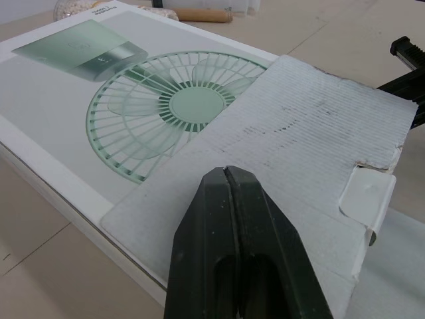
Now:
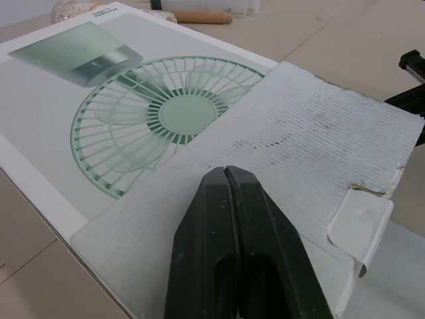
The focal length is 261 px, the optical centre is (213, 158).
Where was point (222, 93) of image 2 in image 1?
[228, 84]
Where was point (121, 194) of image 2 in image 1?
[142, 179]
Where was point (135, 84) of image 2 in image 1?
[143, 78]
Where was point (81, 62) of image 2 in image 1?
[87, 58]
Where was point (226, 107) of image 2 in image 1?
[233, 98]
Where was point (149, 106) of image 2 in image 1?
[159, 98]
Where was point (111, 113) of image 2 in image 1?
[123, 106]
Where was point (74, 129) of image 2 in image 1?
[88, 121]
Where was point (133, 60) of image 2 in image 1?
[139, 56]
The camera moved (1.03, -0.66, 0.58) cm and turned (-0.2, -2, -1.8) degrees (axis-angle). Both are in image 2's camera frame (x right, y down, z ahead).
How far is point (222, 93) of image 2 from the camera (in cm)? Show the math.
Match in image 1: (228, 84)
Lens distortion: small
With the camera's turn undone = (228, 84) rotated by (0.2, 2, 1.8) degrees = (240, 83)
Disparity in x = 240 - 222 = 18 px
Pixels from centre = 240 - 213 = 27 px
Depth = (focal length * move right - pixels from centre * move ahead) / disparity = (261 * 1.03 - 27 * 0.58) / 18 = (268.83 - 15.66) / 18 = 253.17 / 18 = 14.1 cm
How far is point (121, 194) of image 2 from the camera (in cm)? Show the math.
Match in image 1: (142, 179)
Lens distortion: small
With the camera's turn undone = (142, 179) rotated by (0.2, 2, 1.8) degrees = (151, 176)
Disparity in x = 151 - 121 = 30 px
Pixels from centre = 151 - 213 = -62 px
Depth = (focal length * move right - pixels from centre * move ahead) / disparity = (261 * 1.03 - (-62) * 0.58) / 30 = (268.83 - (-35.96)) / 30 = 304.79 / 30 = 10.2 cm
